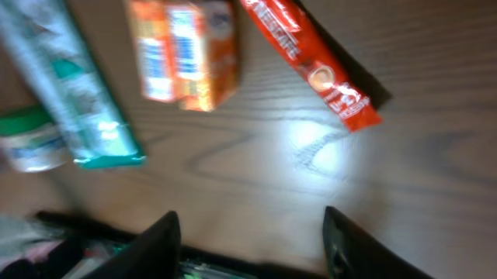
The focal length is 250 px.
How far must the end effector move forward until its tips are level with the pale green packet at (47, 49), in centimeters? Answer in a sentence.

The remaining forward travel before the fingers are even with the pale green packet at (47, 49) is 24.3 centimeters.

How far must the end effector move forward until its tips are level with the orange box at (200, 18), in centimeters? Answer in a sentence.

The remaining forward travel before the fingers are even with the orange box at (200, 18) is 11.0 centimeters.

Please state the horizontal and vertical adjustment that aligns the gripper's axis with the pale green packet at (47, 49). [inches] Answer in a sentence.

It's 9.4 inches to the left and 1.8 inches up in the gripper's frame.

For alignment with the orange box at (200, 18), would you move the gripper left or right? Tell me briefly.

The orange box at (200, 18) lies to the gripper's left.

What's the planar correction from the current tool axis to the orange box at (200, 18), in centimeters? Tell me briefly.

Go 3.0 centimeters to the left and 7.4 centimeters up.

